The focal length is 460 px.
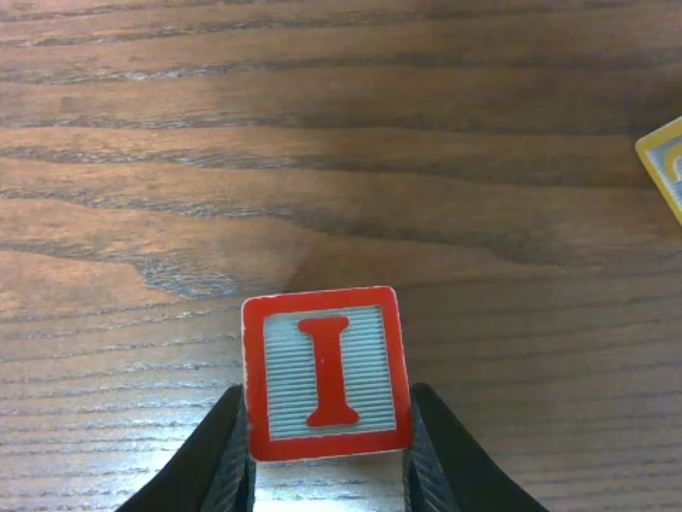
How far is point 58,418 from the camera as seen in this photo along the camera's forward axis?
117mm

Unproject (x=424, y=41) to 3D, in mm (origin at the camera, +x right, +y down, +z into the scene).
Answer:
(22, -58, 125)

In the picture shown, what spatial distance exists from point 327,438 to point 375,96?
8.7 cm

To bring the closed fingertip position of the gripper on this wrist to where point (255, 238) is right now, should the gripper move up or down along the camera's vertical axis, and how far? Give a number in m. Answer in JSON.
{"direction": "up", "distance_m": 0.039}

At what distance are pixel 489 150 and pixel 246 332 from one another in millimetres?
78

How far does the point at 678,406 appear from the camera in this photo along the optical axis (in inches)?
4.48

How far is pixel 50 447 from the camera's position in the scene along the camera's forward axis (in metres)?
0.12

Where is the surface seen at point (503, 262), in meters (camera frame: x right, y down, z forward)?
(0.041, 0.002, 0.118)

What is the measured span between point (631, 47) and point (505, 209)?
0.06 metres

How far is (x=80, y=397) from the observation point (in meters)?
0.12

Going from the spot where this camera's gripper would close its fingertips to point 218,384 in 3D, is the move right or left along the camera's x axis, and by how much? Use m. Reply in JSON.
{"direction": "left", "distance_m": 0.028}

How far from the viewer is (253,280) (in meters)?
0.12

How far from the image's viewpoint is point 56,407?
0.12 meters

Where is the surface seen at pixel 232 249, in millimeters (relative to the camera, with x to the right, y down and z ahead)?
(-29, -2, 121)

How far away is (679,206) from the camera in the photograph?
0.12 metres

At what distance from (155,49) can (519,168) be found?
0.10 meters

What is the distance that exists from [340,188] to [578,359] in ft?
0.24

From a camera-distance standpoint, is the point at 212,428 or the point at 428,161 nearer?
the point at 212,428

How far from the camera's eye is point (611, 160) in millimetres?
120

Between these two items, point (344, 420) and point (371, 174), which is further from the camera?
point (371, 174)

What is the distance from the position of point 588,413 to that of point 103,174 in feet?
0.46

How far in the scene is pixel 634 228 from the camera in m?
0.12

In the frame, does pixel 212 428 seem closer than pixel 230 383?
Yes

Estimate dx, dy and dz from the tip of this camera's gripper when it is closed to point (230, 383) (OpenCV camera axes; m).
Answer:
(-0.024, -0.002, 0.022)

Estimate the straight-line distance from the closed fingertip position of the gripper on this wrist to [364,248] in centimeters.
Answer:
4.5
